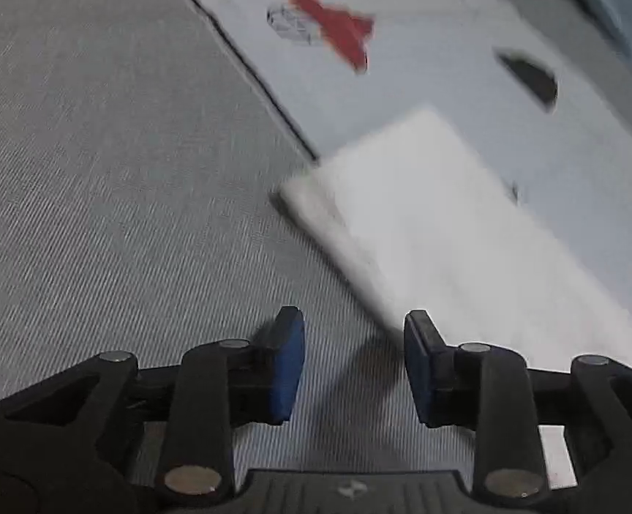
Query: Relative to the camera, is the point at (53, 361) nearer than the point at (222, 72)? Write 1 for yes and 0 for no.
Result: 1
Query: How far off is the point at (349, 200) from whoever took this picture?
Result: I'd say 22.1 cm.
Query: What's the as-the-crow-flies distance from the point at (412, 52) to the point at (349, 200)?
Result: It's about 14.2 cm.
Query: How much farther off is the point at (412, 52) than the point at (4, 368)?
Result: 17.7 cm behind.
